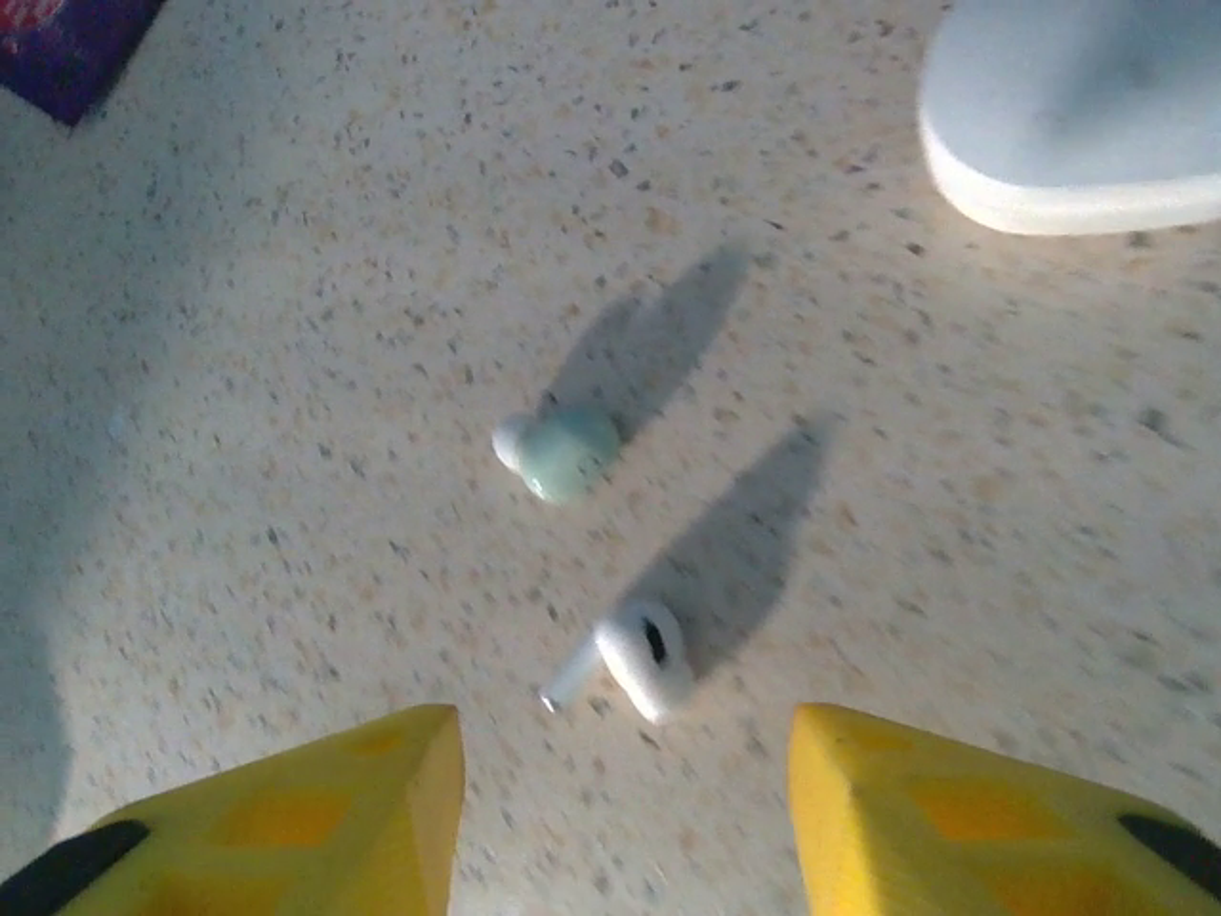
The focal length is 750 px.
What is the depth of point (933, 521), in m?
0.131
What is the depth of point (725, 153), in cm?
15.3
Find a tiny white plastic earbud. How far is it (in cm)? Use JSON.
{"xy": [638, 640], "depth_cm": 13.5}
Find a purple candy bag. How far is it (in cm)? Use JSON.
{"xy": [65, 48], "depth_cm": 22.3}
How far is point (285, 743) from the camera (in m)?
0.182
